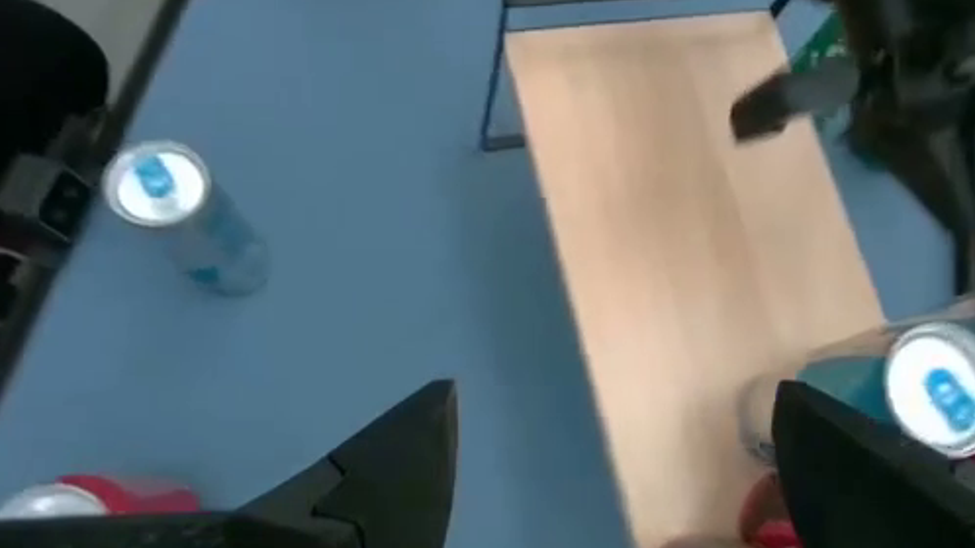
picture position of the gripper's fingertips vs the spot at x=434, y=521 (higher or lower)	higher
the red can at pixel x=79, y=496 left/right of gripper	left
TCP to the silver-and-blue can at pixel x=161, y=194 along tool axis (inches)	9.8
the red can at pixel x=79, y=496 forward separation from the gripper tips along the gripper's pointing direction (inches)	6.3
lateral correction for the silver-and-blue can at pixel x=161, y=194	left
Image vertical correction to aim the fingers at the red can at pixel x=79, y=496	down
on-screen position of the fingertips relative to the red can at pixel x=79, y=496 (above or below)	above
